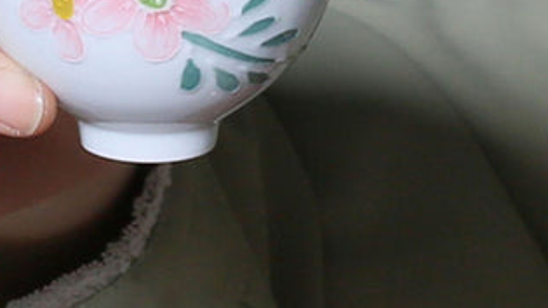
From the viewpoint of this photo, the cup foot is 40.9 cm away.
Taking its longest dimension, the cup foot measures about 2.5 cm.
